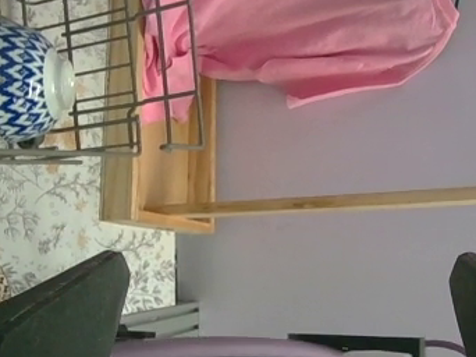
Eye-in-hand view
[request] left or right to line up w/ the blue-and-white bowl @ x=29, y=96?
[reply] It's left for the blue-and-white bowl @ x=29, y=96.
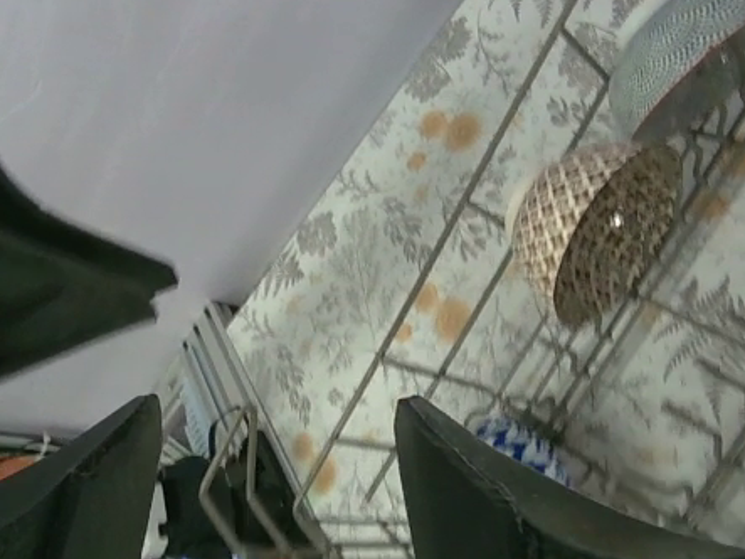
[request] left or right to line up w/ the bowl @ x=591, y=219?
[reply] It's right for the bowl @ x=591, y=219.
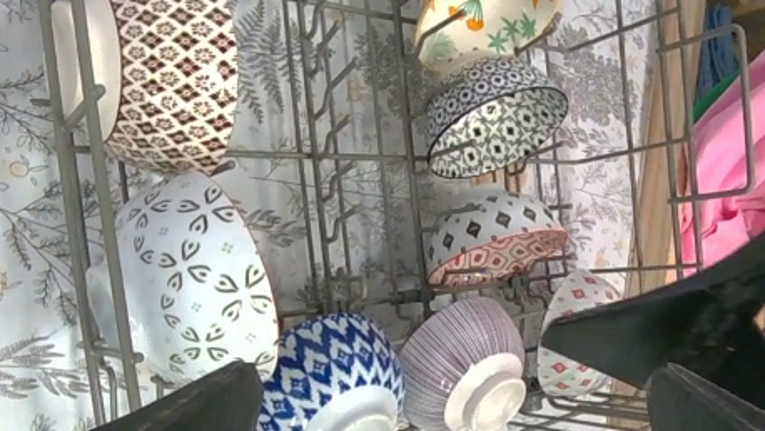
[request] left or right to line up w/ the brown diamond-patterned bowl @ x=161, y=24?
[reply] It's left for the brown diamond-patterned bowl @ x=161, y=24.
